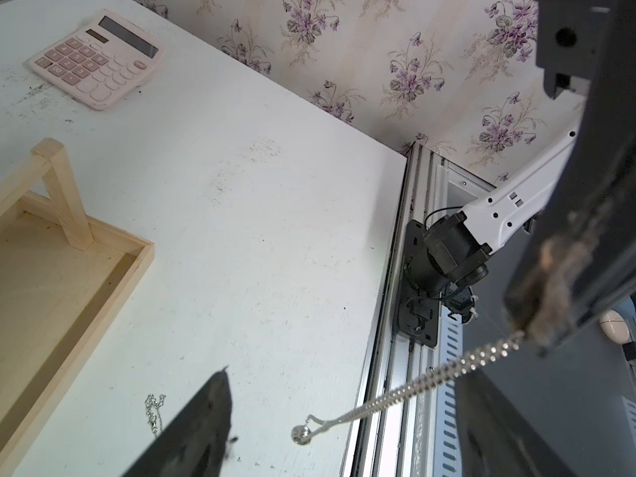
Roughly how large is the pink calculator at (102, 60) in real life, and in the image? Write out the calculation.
Actual span: about 14.9 cm
Edges: (61, 88), (146, 32)
Span in pixels = sqrt((146 - 61)^2 + (88 - 32)^2) = 102 px
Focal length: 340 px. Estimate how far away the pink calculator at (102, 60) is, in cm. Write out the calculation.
Depth = focal length * actual span / span in pixels = 340 * 14.9 / 102 = 49.7 cm
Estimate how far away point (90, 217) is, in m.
0.368
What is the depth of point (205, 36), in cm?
73.2
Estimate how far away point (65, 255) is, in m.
0.371
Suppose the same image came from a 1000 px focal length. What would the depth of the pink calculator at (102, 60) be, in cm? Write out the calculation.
Depth = focal length * actual span / span in pixels = 1000 * 14.9 / 102 = 146.1 cm
